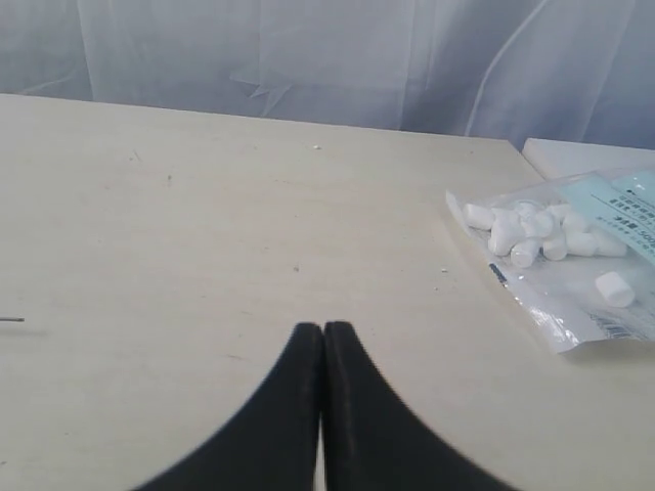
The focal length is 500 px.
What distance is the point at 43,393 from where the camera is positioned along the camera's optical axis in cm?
29.6

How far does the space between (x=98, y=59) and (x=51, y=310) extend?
515 millimetres

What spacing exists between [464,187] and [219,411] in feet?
1.30

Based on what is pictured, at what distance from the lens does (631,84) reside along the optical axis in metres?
0.79

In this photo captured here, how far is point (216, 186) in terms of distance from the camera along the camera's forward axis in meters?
0.51

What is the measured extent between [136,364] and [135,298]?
0.204 feet

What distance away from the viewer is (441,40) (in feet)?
2.45

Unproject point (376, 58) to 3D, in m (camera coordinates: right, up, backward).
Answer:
(0.075, 0.246, -0.755)

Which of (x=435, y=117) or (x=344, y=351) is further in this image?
(x=435, y=117)

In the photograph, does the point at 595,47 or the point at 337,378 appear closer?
the point at 337,378

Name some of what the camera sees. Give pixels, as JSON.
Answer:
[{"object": "clear plastic bag", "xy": [563, 256]}]

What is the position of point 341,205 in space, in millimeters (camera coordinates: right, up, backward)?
(16, 19, -519)

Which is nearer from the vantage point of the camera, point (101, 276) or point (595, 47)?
point (101, 276)

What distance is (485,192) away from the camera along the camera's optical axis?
1.926 ft

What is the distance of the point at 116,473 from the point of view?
0.864 feet

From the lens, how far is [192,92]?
77.2cm

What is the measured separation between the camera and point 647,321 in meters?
0.41

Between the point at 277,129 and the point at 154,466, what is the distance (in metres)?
0.46
